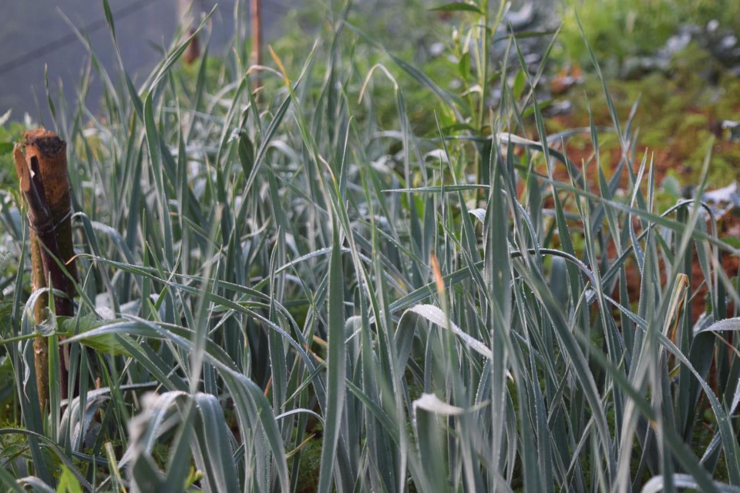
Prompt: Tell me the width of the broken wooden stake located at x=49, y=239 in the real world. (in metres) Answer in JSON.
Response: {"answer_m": 0.05}

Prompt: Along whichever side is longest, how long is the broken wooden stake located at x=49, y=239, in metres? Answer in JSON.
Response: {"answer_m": 0.35}

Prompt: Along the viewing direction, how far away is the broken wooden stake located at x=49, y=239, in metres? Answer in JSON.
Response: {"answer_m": 1.24}

